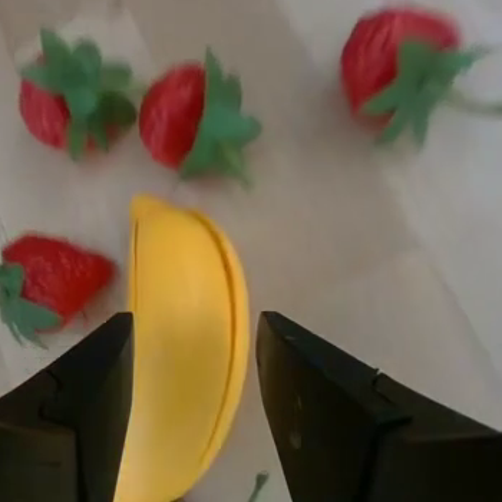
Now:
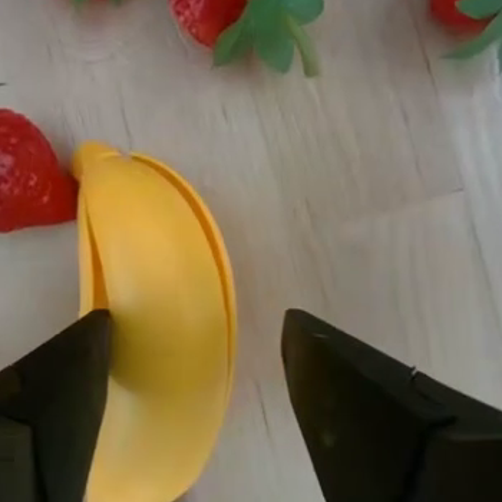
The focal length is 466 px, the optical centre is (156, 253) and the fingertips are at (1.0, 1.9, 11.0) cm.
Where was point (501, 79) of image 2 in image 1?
[423, 156]
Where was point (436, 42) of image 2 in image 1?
[364, 135]
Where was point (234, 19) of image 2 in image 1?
[189, 148]
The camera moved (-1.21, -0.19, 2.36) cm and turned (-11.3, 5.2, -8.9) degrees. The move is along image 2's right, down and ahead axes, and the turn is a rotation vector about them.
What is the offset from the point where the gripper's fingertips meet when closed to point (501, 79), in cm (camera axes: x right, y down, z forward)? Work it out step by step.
Same point in image 1: (423, 156)
Lens distortion: small
Without the rotation = (423, 156) rotated by (11.3, -5.2, 8.9) degrees = (400, 103)
Shift in x = 400 - 501 = -101 px
Pixels from centre = 400 - 156 = 244 px
Depth = (focal length * move right - pixels from centre * move ahead) / shift = (466 * (-1.21) - 244 * 2.36) / (-101) = (-563.86 - 575.84) / (-101) = -1139.7 / (-101) = 11.3 cm
Right of the camera ≈ 8.5 cm
Down from the camera ≈ -4.3 cm
Offset = (right, down, depth) - fingertips = (8.5, -4.3, 11.3) - (1.0, 1.9, 11.0) = (7.5, -6.2, 0.3) cm
Between the fingers? no
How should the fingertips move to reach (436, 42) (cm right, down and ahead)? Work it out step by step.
Same point in image 1: (364, 135)
Lens distortion: small
Without the rotation = (364, 135) rotated by (11.3, -5.2, 8.9) degrees = (350, 70)
Shift in x = 350 - 436 = -86 px
Pixels from centre = 350 - 156 = 194 px
Depth = (focal length * move right - pixels from centre * move ahead) / shift = (466 * (-1.21) - 194 * 2.36) / (-86) = (-563.86 - 457.84) / (-86) = -1021.7 / (-86) = 11.9 cm
Right of the camera ≈ 7.3 cm
Down from the camera ≈ -5.5 cm
Offset = (right, down, depth) - fingertips = (7.3, -5.5, 11.9) - (1.0, 1.9, 11.0) = (6.3, -7.4, 0.9) cm
Between the fingers? no
